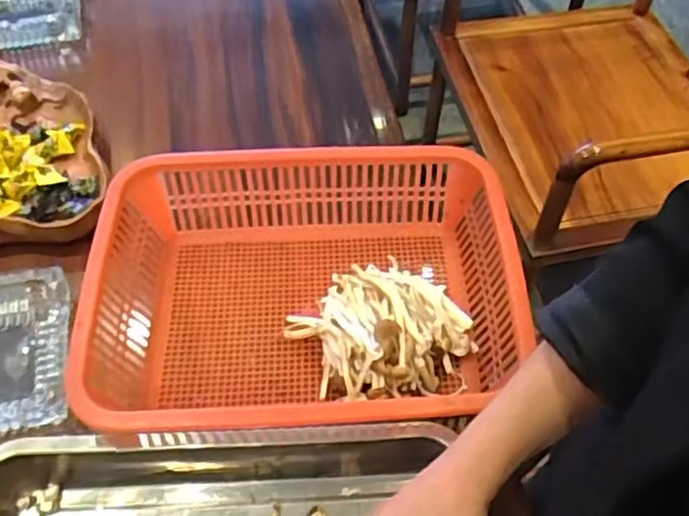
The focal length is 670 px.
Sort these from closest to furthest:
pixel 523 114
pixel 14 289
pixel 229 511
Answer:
pixel 229 511 < pixel 14 289 < pixel 523 114

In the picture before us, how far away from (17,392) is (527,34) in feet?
3.804

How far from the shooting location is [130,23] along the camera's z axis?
0.959m

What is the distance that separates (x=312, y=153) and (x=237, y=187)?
0.282 ft

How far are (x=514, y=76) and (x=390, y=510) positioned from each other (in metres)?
1.082

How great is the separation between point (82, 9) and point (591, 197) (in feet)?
2.784

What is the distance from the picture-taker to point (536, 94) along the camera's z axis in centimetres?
128.8

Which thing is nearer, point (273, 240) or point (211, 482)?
point (211, 482)

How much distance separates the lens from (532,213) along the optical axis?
110.8 centimetres

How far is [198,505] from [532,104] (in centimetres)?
99.5

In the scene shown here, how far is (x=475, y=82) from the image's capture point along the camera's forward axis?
130.2cm

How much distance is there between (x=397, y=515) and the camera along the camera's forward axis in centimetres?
40.9

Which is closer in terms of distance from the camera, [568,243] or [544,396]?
[544,396]

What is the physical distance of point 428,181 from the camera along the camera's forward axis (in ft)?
2.247

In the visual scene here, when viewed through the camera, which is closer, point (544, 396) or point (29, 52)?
point (544, 396)

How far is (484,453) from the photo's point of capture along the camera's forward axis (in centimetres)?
39.9

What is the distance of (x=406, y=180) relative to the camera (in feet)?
2.255

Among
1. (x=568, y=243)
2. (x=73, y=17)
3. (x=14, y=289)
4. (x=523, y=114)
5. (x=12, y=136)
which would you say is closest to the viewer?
(x=14, y=289)

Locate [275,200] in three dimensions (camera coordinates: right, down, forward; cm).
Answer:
(-7.0, -6.0, 69.8)

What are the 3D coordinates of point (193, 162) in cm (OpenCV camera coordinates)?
(-14.6, -9.4, 66.3)

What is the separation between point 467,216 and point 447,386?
17.4 cm

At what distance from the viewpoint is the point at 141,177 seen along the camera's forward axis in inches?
26.09

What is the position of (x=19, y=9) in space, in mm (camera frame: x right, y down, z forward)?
(-460, -354, 974)
